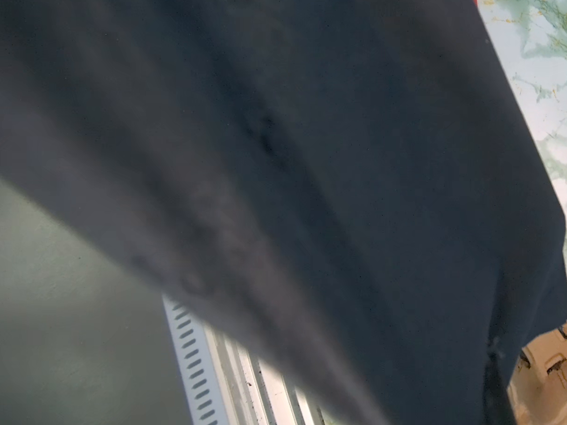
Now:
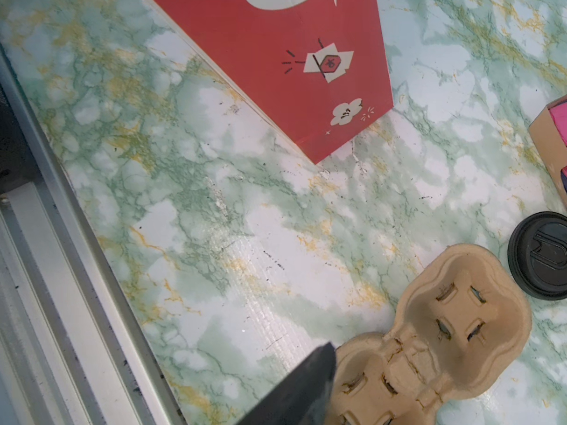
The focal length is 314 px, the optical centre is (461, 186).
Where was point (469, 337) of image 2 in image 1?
[548, 370]
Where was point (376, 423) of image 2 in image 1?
out of view
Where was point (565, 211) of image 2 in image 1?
out of view
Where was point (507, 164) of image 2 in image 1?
out of view
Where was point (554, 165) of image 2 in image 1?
out of view
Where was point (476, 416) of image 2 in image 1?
out of view
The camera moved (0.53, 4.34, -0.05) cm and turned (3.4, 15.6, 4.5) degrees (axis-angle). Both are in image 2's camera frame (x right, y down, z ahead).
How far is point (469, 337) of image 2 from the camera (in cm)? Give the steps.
In image 1: (548, 370)
Lens distortion: small, but non-square pixels can throw off triangulation
Depth: about 29.9 cm
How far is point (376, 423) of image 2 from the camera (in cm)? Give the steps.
In image 1: out of view, so can't triangulate
Depth: about 27.0 cm
